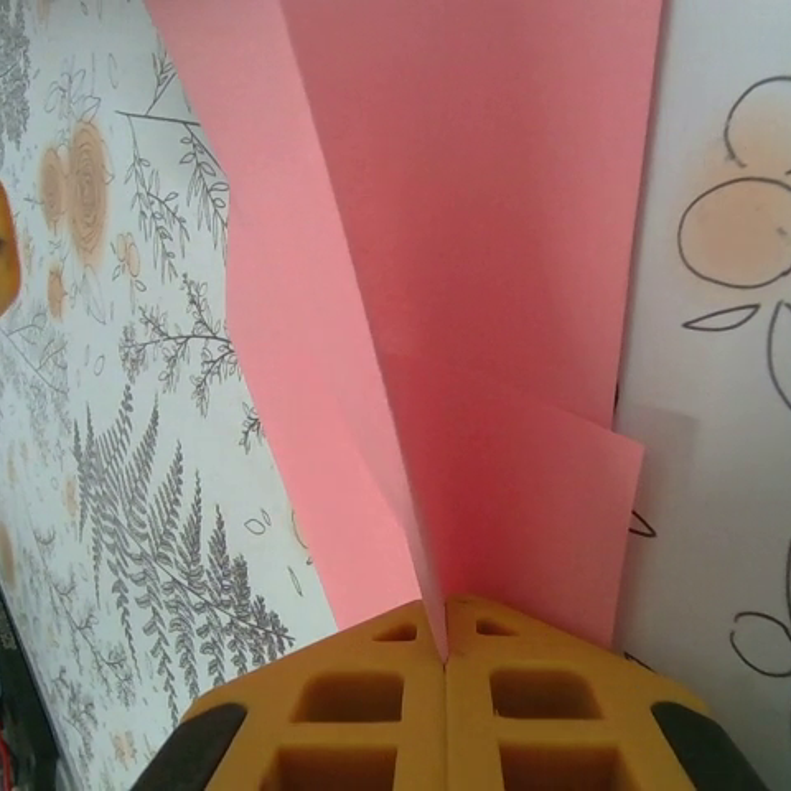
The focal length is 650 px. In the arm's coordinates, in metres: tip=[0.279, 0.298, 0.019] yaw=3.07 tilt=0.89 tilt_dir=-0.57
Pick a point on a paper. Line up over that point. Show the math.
Paper: at (432, 160)
Going straight down, the gripper lands at: (471, 620)
Error right in the picture ≈ 0.001 m
Error up in the picture ≈ 0.065 m
Picture right, in the arm's axes = (cos(yaw), sin(yaw)) = (cos(3.07), sin(3.07)) = (-0.997, 0.072)
Picture up, in the arm's axes = (-sin(yaw), cos(yaw)) = (-0.072, -0.997)
Move = error right × picture right + error up × picture up = 0.001 × (-0.997, 0.072) + 0.065 × (-0.072, -0.997) = (-0.006, -0.065) m
Target = tip + move = (0.279, 0.298) + (-0.006, -0.065) = (0.273, 0.233) m
Distance to move = √((-0.006)² + (-0.065)²) = 0.065 m
Already lined up (within 0.02 m)? 0.065 ≥ 0.02, so no
